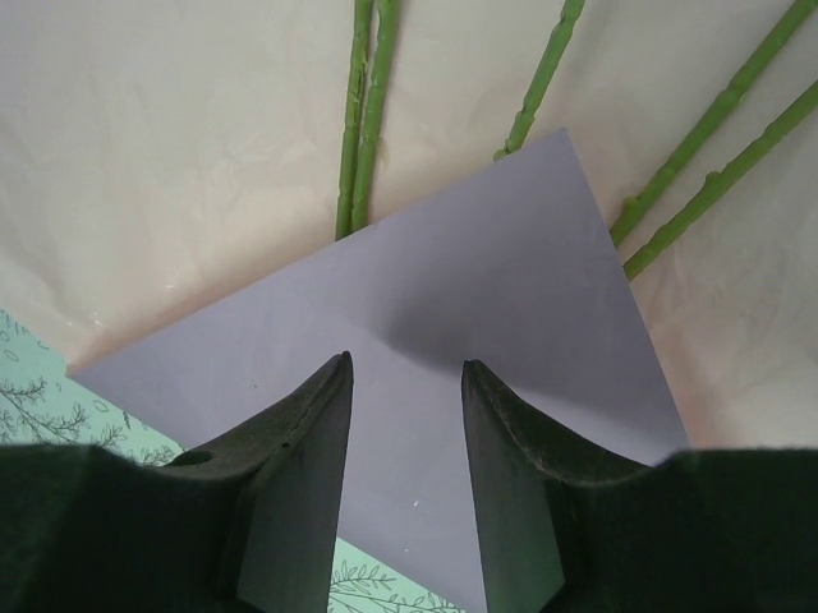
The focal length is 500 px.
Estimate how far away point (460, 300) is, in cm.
16.6
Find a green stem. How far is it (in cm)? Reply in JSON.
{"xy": [637, 204], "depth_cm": 14.6}
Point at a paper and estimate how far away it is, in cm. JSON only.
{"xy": [499, 271], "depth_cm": 15.8}
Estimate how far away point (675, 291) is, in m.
0.149
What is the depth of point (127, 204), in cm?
21.9
